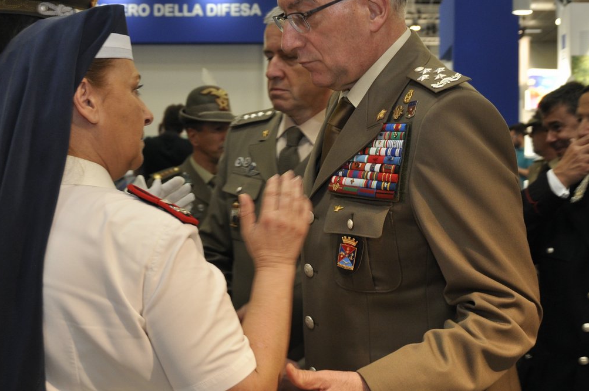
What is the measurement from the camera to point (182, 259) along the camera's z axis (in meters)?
1.22

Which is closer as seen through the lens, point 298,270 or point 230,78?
point 298,270

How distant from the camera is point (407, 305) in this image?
1489mm

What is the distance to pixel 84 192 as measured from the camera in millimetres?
1288

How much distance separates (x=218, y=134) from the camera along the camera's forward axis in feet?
14.4

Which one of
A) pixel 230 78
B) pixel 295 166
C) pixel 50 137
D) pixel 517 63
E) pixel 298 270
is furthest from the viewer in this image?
pixel 230 78

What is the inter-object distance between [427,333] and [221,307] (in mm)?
400

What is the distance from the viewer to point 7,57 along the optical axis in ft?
4.41

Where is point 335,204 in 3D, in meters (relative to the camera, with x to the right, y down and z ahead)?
(0.09, 0.02, 1.59)

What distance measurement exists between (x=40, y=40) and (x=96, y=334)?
53 centimetres

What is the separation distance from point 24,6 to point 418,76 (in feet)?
3.68

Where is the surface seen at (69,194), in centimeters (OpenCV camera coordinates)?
(-39, 0, 128)

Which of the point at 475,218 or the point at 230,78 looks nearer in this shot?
the point at 475,218

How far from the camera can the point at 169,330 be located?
1.20 metres

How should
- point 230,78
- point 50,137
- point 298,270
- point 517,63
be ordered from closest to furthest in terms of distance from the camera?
point 50,137, point 298,270, point 517,63, point 230,78

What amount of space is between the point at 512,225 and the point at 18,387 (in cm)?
94

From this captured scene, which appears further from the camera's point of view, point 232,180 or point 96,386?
point 232,180

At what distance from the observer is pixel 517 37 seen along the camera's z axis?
6.68 metres

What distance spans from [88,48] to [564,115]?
2349 mm

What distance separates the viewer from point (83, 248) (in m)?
1.22

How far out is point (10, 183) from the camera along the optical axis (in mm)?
1216

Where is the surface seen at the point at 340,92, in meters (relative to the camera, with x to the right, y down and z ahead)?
(0.13, -0.28, 1.91)

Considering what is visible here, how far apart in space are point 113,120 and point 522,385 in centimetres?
180
